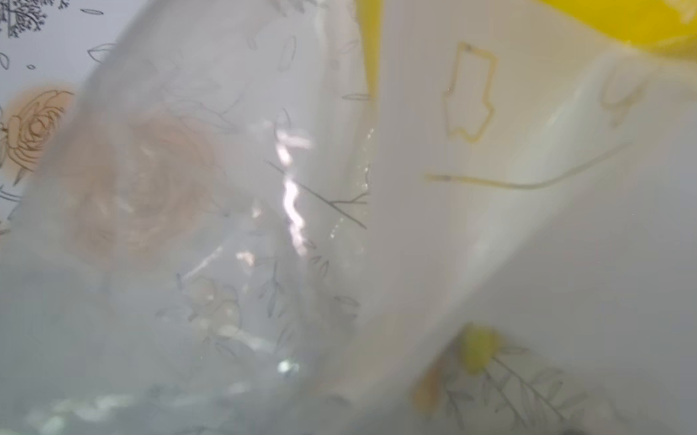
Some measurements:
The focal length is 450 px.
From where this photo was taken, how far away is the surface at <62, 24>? 173 mm
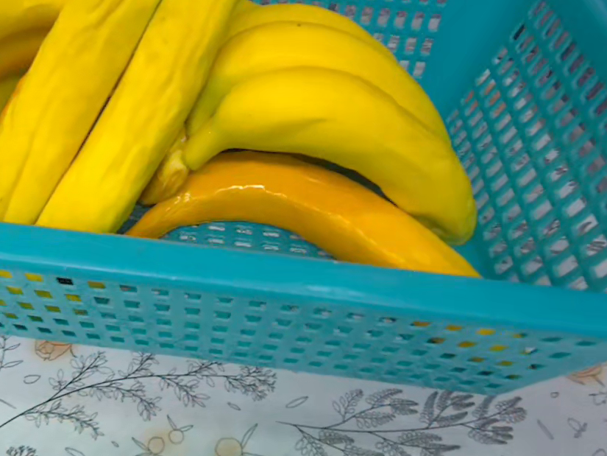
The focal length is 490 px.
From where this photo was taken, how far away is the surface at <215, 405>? 208 mm
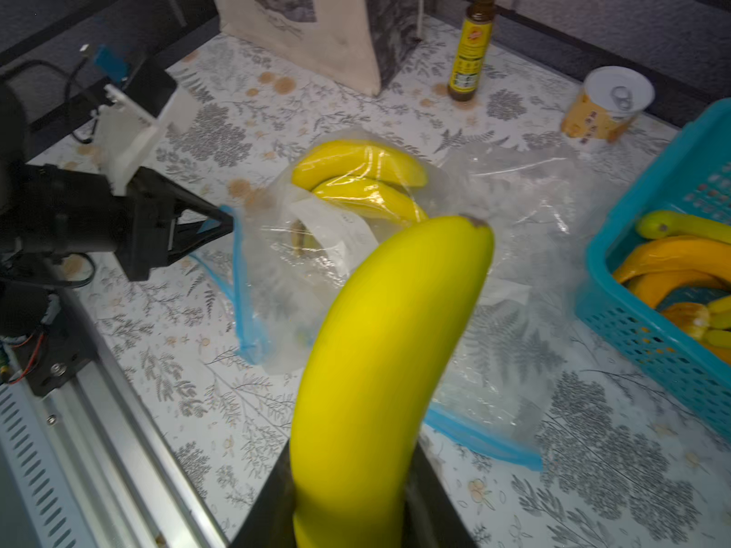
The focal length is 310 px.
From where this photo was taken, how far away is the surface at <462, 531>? 62 mm
